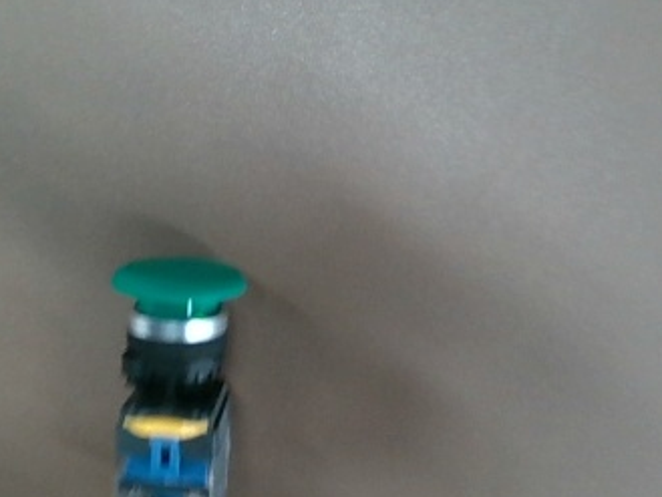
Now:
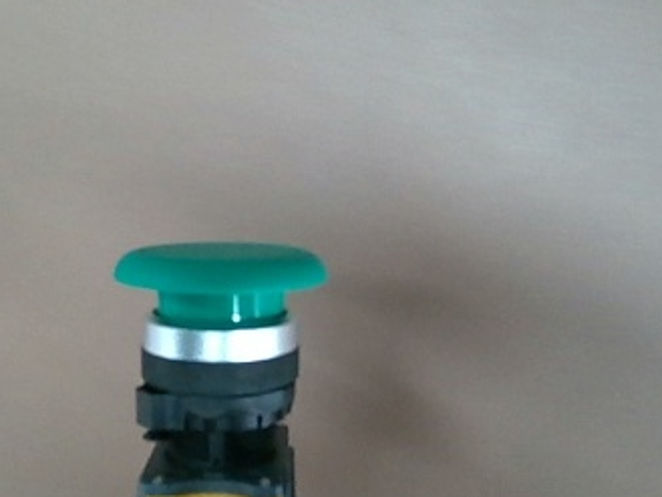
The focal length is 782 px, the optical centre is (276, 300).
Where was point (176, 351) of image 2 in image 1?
moved
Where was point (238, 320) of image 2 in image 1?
moved
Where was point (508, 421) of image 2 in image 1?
[86, 215]
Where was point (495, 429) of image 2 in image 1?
[73, 223]
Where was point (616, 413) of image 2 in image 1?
[205, 220]
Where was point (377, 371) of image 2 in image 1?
out of view
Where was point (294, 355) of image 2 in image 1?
moved
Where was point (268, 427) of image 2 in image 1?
moved
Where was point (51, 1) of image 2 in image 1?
out of view
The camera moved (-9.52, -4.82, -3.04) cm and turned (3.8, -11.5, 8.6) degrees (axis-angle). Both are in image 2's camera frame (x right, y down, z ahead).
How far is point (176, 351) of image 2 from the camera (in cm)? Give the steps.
Same point in image 1: it moved, so can't triangulate
Depth by eye: about 13.9 cm
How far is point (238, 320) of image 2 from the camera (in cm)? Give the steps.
Same point in image 1: it moved, so can't triangulate
Depth by eye: about 14.1 cm
